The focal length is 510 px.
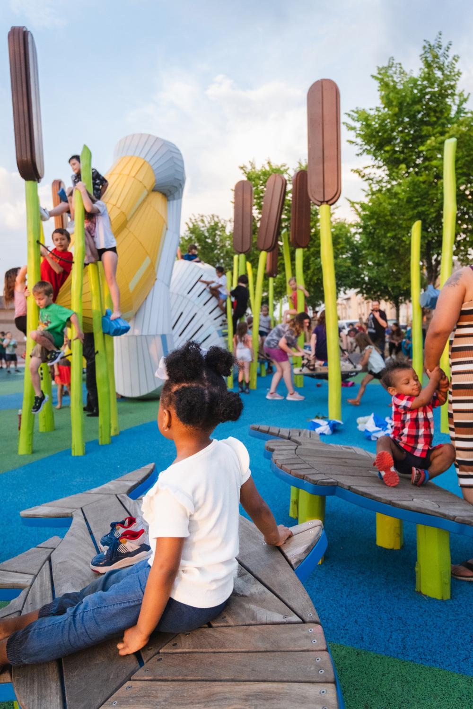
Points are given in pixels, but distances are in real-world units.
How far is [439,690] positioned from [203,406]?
4.67 feet

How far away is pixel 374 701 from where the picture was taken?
5.98 ft

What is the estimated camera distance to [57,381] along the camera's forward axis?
29.2ft

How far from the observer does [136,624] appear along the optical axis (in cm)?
142

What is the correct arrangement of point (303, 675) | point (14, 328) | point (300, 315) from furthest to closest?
point (14, 328)
point (300, 315)
point (303, 675)

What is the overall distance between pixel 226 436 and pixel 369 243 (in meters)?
15.9

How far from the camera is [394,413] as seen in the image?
303 centimetres

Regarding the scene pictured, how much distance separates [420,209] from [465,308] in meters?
15.6

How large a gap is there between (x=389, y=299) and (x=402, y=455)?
27351 mm

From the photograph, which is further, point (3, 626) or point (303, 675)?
point (3, 626)

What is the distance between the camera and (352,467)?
3068 mm

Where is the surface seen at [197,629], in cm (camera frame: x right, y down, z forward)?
(-11, 79, 145)

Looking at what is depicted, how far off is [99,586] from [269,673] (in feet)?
2.02

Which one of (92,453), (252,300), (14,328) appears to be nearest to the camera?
(92,453)

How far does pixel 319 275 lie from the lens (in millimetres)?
23688

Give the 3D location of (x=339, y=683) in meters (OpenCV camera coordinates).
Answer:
(0.39, 1.24, 1.91)

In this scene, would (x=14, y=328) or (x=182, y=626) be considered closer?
(x=182, y=626)

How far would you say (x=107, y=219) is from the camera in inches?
249

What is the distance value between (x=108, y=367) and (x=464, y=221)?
14.5 metres

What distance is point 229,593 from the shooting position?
5.02 ft

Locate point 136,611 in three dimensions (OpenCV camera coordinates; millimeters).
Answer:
(-279, 721, 1418)

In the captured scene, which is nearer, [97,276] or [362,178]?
[97,276]

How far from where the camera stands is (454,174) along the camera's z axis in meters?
6.30
